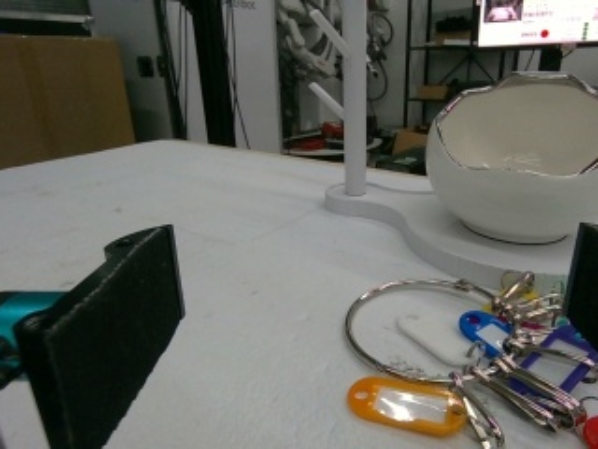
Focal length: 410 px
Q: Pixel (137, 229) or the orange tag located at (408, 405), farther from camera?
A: pixel (137, 229)
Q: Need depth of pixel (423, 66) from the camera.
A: 2928 mm
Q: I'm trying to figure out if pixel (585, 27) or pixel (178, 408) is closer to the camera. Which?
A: pixel (178, 408)
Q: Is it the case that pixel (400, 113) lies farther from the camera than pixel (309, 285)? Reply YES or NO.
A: YES
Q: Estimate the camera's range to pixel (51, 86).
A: 1786 mm
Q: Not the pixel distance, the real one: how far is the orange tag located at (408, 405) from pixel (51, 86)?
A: 2064 mm
